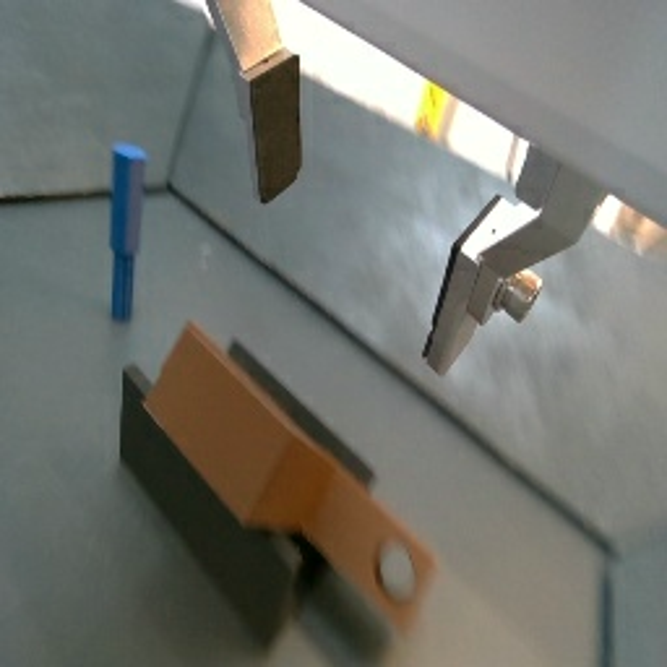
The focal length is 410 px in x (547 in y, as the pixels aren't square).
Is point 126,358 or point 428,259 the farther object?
point 428,259

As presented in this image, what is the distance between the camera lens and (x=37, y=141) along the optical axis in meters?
0.404

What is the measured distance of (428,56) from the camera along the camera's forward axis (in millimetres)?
69

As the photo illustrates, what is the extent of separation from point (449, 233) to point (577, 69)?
14.92 inches

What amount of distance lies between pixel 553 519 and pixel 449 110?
0.365 meters

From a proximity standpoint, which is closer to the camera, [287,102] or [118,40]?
[287,102]

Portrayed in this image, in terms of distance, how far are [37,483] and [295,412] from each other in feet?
0.462

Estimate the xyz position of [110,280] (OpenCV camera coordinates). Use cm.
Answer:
(-18.7, -3.7, 35.3)

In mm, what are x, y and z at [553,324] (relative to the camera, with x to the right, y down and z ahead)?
(209, -8, 371)

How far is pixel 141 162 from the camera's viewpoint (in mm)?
280

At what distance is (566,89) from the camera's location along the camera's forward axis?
0.058 meters

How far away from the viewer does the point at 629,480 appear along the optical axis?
322 millimetres

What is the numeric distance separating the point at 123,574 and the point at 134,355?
0.137 metres

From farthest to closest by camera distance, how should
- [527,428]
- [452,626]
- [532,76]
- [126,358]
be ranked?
[527,428], [126,358], [452,626], [532,76]

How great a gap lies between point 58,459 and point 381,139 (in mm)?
397

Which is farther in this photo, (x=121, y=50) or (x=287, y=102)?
(x=121, y=50)

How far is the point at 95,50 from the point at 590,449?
1.932ft

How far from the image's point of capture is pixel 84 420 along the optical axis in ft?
0.803

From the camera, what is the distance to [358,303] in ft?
1.370

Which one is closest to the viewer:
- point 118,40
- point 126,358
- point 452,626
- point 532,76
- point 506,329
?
point 532,76

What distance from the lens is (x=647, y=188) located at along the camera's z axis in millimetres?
57

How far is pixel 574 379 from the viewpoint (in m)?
0.353

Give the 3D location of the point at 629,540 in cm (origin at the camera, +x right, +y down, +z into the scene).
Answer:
(23.3, 11.8, 31.0)
